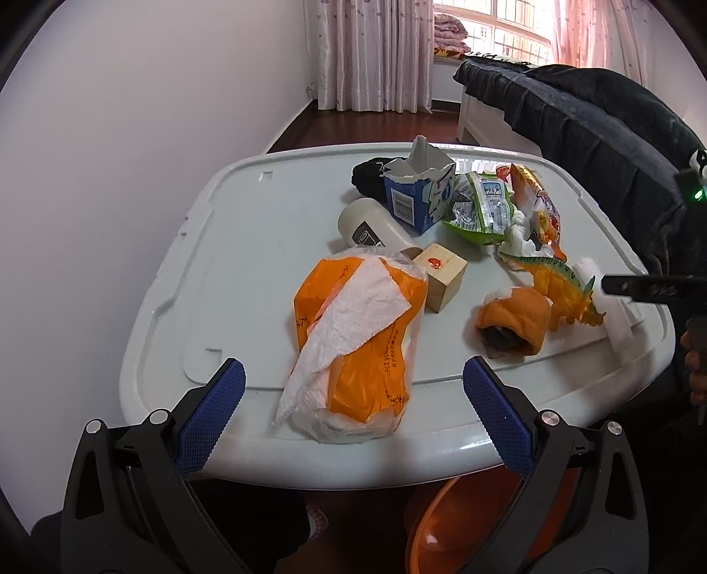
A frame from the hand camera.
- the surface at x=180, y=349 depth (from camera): 20 cm
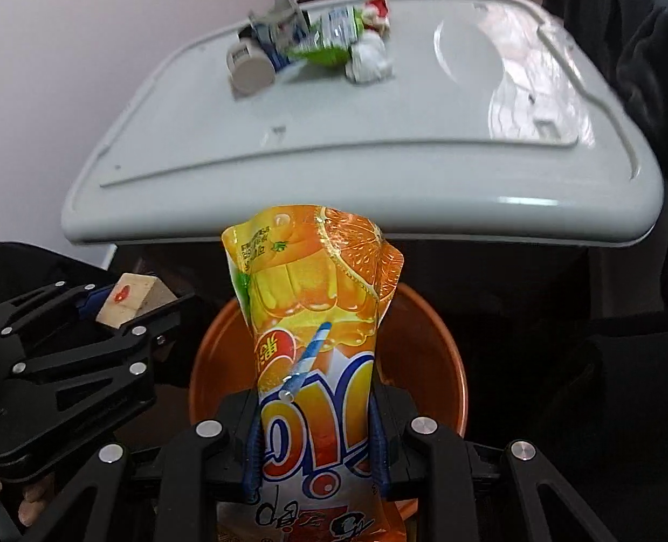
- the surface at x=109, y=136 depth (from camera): 39 cm
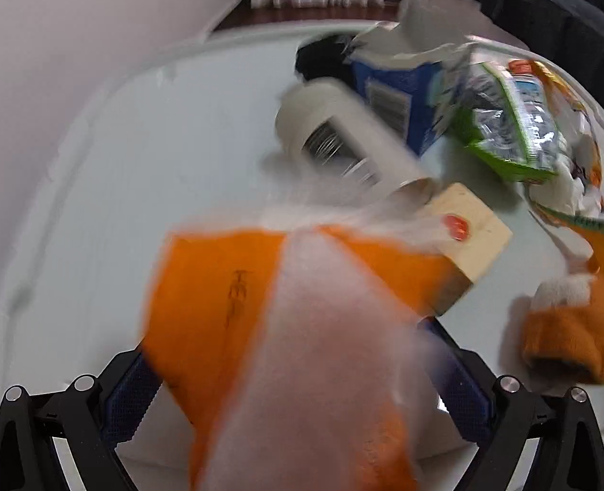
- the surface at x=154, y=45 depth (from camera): 63 cm
